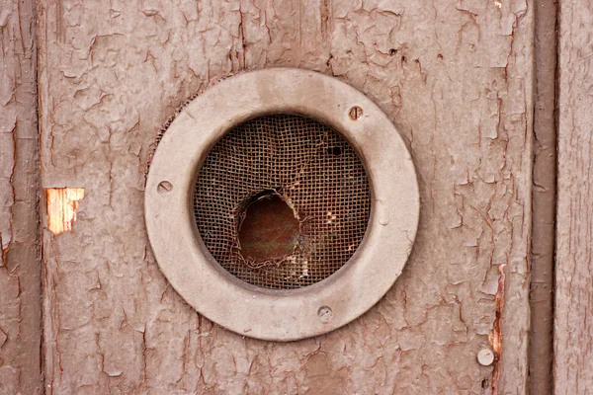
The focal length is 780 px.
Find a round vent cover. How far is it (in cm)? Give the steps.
Location: (282, 204)
Edges: (145, 193), (418, 214)
Size in the image = √((418 − 145)² + (214 − 193)²) = 274 px
True size ≈ 12.3 cm
Depth = focal length × true size ÷ size in the image = 780 × 12.3 ÷ 274 = 35.0 cm
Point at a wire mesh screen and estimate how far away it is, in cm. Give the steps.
Location: (293, 180)
Edges: (202, 168), (366, 229)
Size in the image = √((366 − 202)² + (229 − 168)²) = 175 px
True size ≈ 8.2 cm
Depth = focal length × true size ÷ size in the image = 780 × 8.2 ÷ 175 = 36.5 cm
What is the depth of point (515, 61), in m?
0.350
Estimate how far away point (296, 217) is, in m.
0.372
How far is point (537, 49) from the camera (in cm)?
35.5
